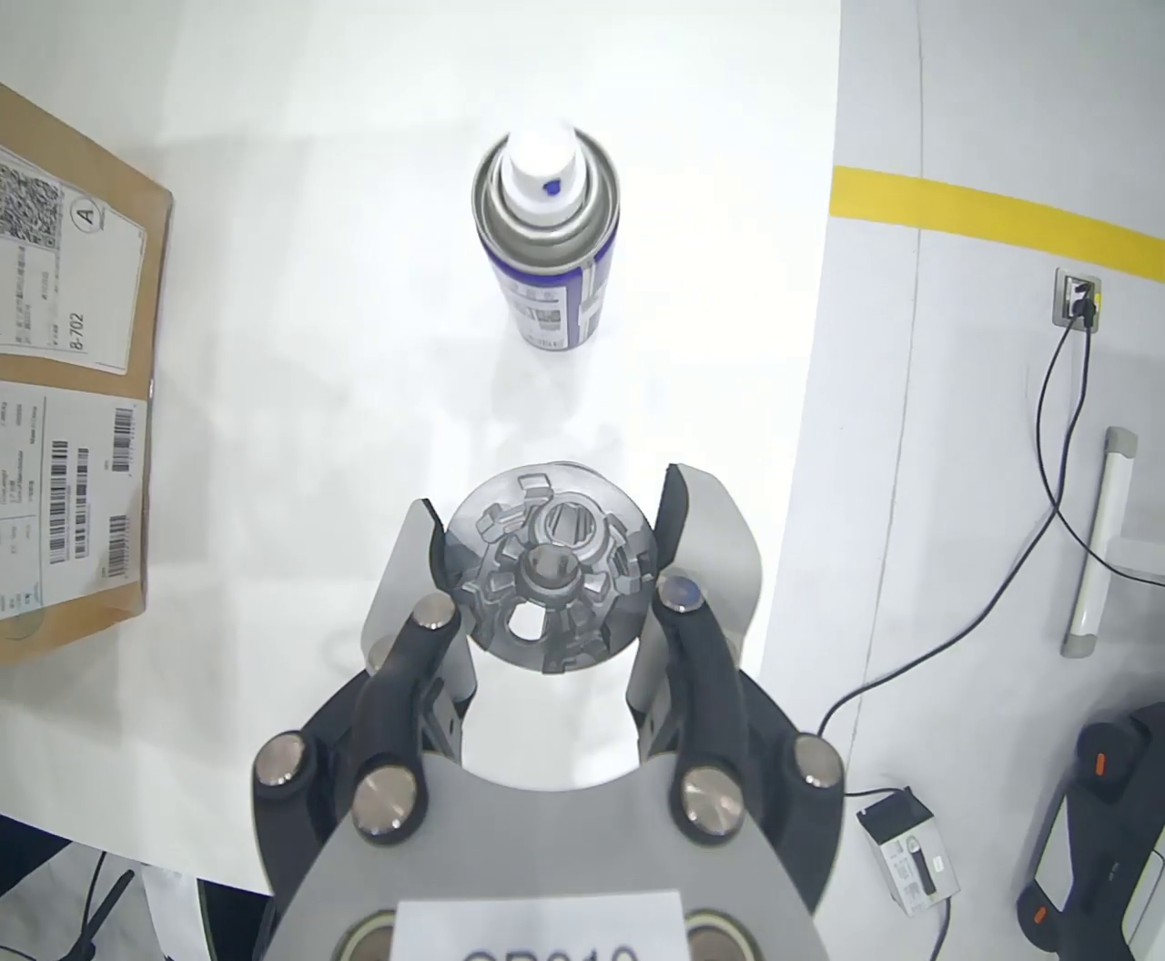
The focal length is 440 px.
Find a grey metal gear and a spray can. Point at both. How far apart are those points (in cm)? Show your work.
Grey metal gear: at (556, 539), depth ≈ 10.3 cm
Spray can: at (543, 188), depth ≈ 10.5 cm
Difference in the image plane ≈ 8.6 cm
Depth difference = 10.5 - 10.3 = 0.2 cm
Distance = √(difference in the image plane² + depth difference²) = √(8.6² + 0.2²) = 8.6 cm
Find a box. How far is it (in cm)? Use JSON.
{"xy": [86, 391], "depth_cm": 19.2}
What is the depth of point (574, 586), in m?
0.102
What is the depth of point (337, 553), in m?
0.232
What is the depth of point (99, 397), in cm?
19.9
